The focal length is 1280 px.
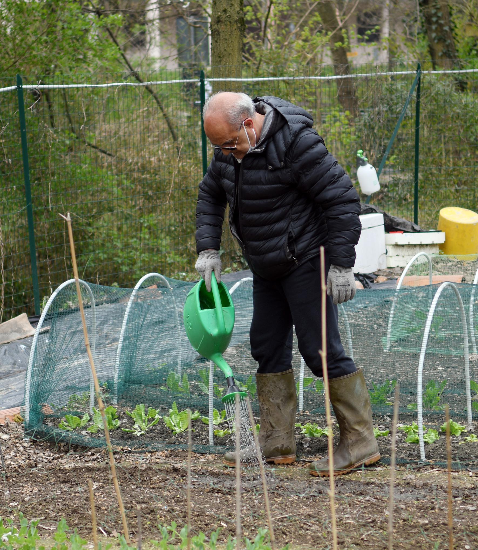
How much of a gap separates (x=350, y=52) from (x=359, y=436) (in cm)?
2658

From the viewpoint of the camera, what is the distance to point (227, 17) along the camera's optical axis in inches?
572

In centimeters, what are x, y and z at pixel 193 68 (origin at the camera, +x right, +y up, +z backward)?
(-57, 259, -1606)

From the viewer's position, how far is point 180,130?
1470 cm

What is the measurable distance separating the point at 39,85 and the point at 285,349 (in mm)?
5491

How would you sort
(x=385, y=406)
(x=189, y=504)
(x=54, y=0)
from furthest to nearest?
(x=54, y=0) → (x=385, y=406) → (x=189, y=504)

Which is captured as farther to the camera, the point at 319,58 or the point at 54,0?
the point at 319,58

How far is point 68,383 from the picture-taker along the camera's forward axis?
25.9ft

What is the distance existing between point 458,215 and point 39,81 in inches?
231

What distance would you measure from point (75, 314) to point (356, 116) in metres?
9.86

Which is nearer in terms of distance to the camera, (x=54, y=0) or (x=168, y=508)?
(x=168, y=508)

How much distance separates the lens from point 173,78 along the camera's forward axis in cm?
2225

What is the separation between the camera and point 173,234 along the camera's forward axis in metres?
14.4

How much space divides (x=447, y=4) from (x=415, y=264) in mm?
11894

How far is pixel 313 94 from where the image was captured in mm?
16719

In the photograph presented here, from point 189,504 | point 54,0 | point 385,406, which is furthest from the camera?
point 54,0

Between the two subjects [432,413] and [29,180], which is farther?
[29,180]

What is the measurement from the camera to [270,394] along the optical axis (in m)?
6.56

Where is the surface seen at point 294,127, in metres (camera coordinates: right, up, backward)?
(0.24, 0.65, -5.68)

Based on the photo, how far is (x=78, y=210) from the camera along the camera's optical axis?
12.9 m

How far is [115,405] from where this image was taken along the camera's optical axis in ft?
25.9

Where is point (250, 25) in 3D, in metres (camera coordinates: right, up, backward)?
(0.21, 4.34, -22.27)

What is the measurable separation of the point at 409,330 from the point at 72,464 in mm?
3028
